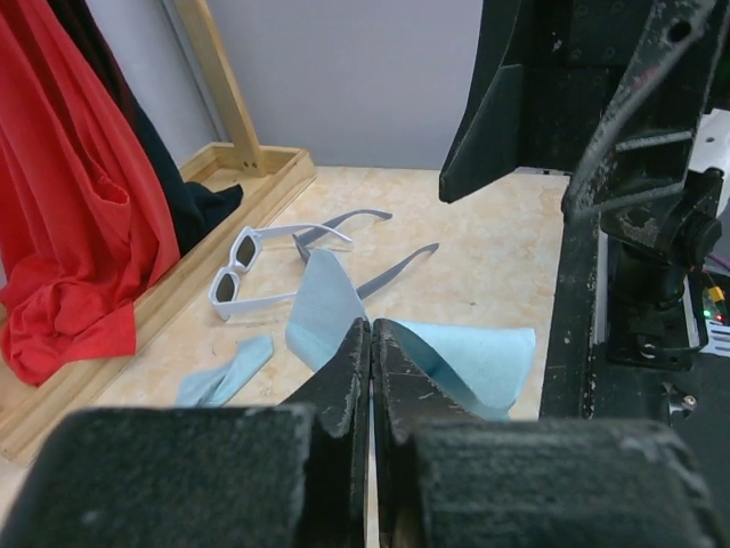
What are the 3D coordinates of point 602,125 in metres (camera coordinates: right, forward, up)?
(0.085, 0.162, 0.055)

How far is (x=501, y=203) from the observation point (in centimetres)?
64.1

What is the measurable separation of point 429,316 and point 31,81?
430 millimetres

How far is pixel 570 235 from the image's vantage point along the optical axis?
0.569 metres

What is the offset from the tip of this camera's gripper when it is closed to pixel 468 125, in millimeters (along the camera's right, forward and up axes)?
(43, 50, 86)

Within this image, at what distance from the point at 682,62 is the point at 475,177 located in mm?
89

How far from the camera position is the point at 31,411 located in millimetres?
442

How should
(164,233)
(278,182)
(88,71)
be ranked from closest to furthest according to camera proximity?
(88,71), (164,233), (278,182)

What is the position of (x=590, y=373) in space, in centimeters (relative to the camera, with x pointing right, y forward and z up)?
(20.8, 42.0, -9.4)

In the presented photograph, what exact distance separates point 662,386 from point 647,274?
0.103 meters

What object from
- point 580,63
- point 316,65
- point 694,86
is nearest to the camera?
point 694,86

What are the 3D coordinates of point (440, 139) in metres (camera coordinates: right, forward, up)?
(0.121, 0.769, 0.233)

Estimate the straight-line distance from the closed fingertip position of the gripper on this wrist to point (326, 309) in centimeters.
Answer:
2.2

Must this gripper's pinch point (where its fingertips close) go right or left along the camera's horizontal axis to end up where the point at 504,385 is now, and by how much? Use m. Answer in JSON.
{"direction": "right", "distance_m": 0.047}

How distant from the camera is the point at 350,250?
618 mm

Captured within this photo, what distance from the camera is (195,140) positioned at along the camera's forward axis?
0.860 metres

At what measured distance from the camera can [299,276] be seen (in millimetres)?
596

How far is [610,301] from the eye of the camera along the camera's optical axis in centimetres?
46.2

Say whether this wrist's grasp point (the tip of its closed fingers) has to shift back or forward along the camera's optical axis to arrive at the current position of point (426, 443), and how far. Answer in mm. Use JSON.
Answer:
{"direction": "back", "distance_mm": 116}

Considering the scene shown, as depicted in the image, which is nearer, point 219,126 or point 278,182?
point 278,182

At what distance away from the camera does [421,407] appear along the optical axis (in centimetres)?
8.0

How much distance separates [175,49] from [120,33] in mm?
106

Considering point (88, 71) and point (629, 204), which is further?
point (88, 71)

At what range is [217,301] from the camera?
542 mm

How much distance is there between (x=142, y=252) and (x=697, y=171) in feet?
1.847

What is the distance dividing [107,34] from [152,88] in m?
0.101

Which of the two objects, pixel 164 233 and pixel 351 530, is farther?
pixel 164 233
